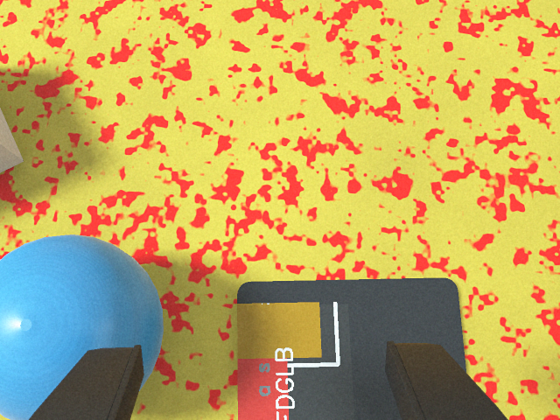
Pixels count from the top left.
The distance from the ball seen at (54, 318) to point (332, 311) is 6.5 cm.
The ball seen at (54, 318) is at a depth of 9.7 cm.
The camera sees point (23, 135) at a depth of 14.7 cm.
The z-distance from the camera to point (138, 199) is 14.3 cm.
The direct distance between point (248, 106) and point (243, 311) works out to 5.5 cm.
